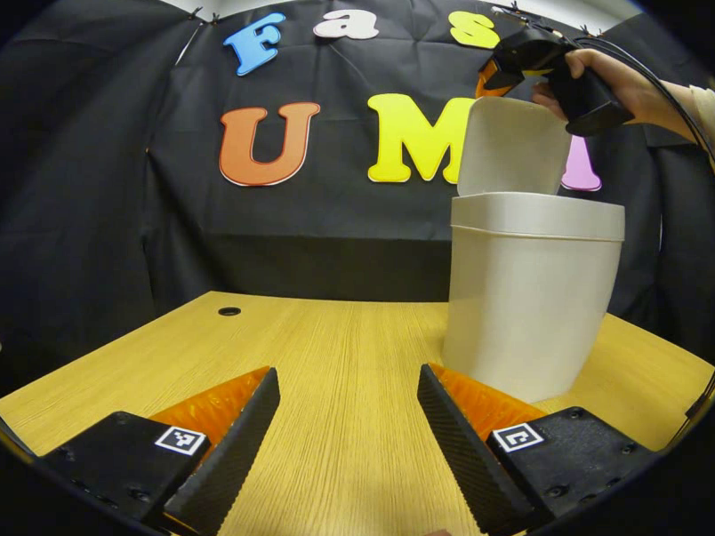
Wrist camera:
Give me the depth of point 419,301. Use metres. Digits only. 0.717
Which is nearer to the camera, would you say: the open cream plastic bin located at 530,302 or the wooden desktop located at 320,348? open cream plastic bin
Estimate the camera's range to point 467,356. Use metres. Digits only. 0.296
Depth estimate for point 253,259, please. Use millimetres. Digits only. 697
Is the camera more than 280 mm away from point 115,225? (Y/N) Y
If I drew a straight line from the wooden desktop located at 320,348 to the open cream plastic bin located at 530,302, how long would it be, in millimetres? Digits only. 330
